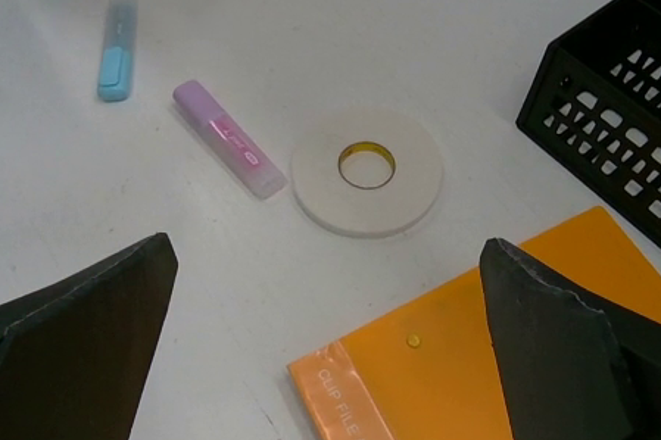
Given the pink highlighter at column 205, row 114 and the tape roll at column 384, row 208, the object closer to the gripper's fingertips is the tape roll.
The gripper backs away from the orange folder at column 417, row 414 by moving to the left.
Sliding the orange folder at column 417, row 414 over to the pink highlighter at column 205, row 114 would move it in the image in this vertical direction: up.
